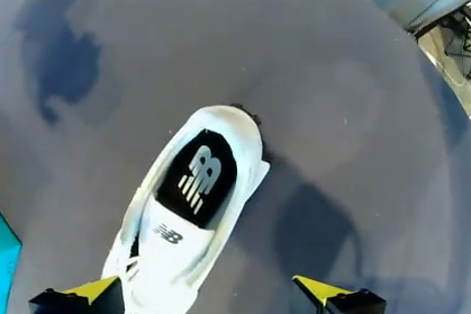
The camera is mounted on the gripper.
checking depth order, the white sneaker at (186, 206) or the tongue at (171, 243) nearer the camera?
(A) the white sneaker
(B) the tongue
B
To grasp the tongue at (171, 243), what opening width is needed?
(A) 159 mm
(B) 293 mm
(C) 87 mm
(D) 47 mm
D
